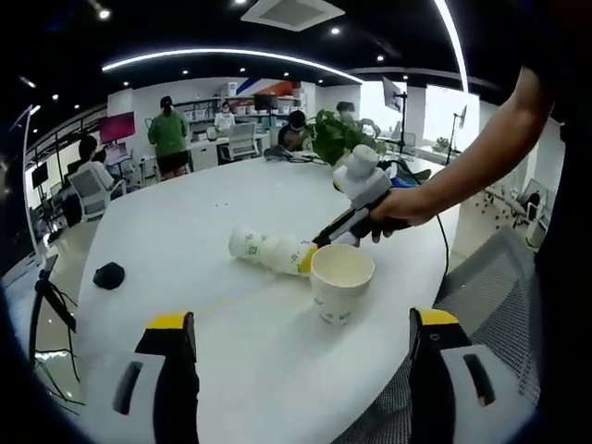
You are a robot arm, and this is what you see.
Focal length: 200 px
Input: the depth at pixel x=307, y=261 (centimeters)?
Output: 29.9 cm
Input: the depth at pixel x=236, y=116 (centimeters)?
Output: 469.1 cm
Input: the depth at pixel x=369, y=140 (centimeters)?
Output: 76.8 cm
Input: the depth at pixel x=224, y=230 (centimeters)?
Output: 46.5 cm
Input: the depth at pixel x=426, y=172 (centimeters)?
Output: 68.5 cm
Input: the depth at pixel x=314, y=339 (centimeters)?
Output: 23.0 cm
